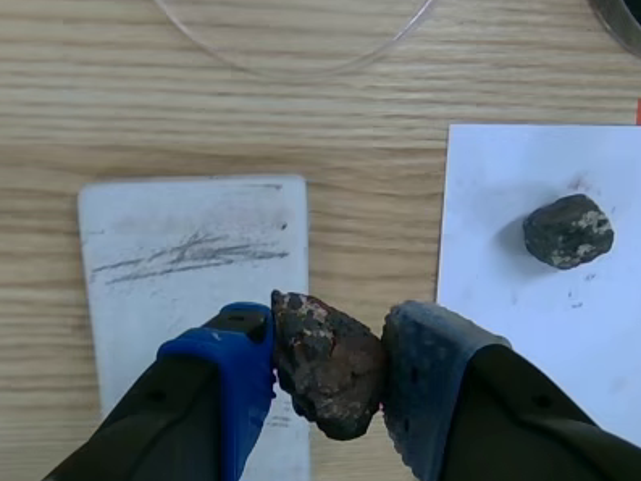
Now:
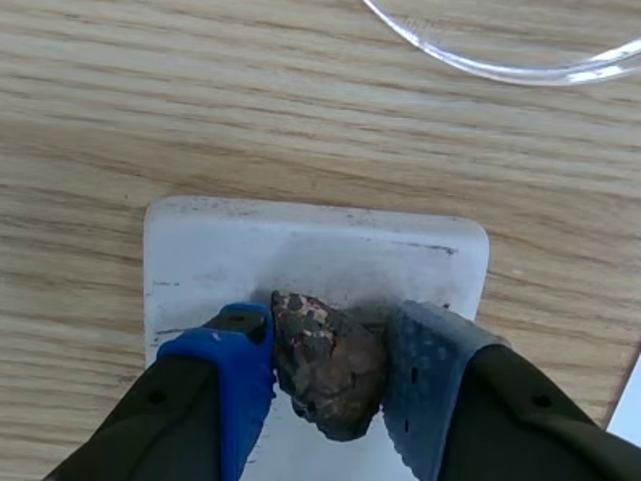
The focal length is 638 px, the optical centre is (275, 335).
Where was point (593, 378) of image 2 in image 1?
[416, 285]
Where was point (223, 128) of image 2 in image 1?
[123, 134]
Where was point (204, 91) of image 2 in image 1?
[108, 111]
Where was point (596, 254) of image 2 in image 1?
[387, 190]
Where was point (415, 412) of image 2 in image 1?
on the gripper
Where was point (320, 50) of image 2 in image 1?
[177, 78]
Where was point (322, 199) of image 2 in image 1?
[195, 174]
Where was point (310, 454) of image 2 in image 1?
hidden
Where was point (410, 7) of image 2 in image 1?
[228, 45]
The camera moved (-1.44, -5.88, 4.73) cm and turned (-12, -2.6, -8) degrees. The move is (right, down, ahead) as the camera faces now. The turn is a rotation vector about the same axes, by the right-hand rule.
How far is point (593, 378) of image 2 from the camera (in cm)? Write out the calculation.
In image 1: (416, 285)
Lens distortion: small
With the camera's turn undone = (416, 285) rotated by (12, 2.6, 8) degrees = (468, 169)
Disparity in y = 169 - 378 = -209 px
Pixels from centre = 169 - 335 = -166 px
Depth = (focal length * move down - pixels from centre * move ahead) / disparity = (638 * (-5.88) - (-166) * 4.73) / (-209) = (-3751.44 - (-785.18)) / (-209) = -2966.26 / (-209) = 14.2 cm
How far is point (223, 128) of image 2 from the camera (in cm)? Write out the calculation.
In image 1: (123, 134)
Lens distortion: small
With the camera's turn undone = (123, 134) rotated by (12, 2.6, 8) degrees = (182, -42)
Disparity in y = -42 - 128 = -170 px
Pixels from centre = -42 - 335 = -377 px
Depth = (focal length * move down - pixels from centre * move ahead) / disparity = (638 * (-5.88) - (-377) * 4.73) / (-170) = (-3751.44 - (-1783.21)) / (-170) = -1968.23 / (-170) = 11.6 cm
